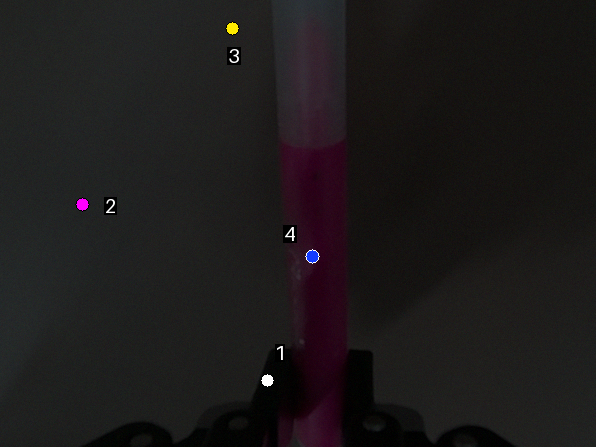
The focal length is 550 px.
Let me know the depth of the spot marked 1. About 0.144 m
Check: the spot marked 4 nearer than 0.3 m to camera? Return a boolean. True
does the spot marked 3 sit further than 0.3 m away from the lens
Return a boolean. False
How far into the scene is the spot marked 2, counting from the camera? About 0.172 m
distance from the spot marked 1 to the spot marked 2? About 0.079 m
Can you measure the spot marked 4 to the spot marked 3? About 0.060 m
